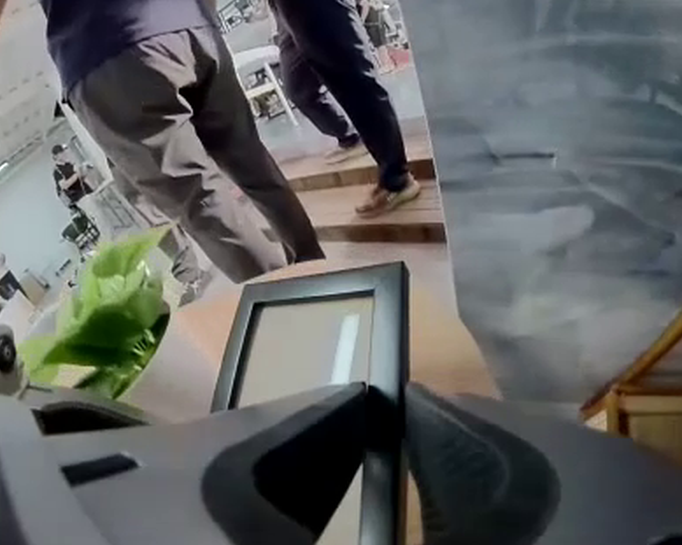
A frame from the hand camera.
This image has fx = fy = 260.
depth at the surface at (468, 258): 278 millimeters
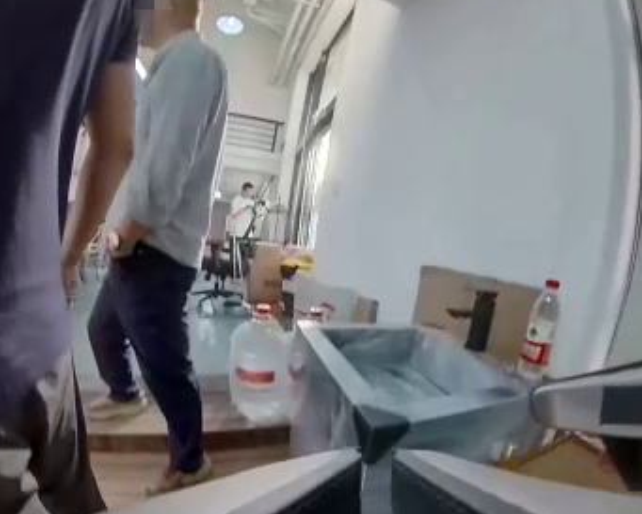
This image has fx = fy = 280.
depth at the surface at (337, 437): 442 millimeters
